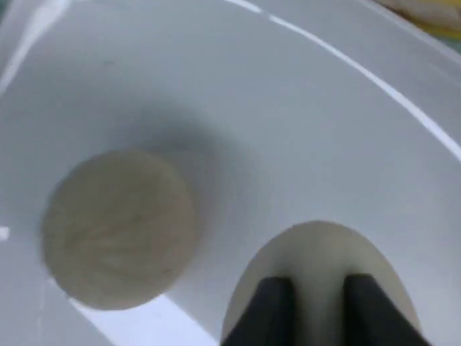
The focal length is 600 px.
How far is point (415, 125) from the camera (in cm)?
20.3
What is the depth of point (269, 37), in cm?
22.8
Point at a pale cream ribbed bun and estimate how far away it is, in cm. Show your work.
Position in the image: (120, 214)
Edges: (113, 151), (124, 308)
Apparent span = √((124 - 113)² + (308 - 151)²) = 157 px
True span ≈ 5.6 cm
Depth = focal length × true span / apparent span = 600 × 5.6 / 157 = 21.4 cm
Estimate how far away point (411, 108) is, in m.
0.20
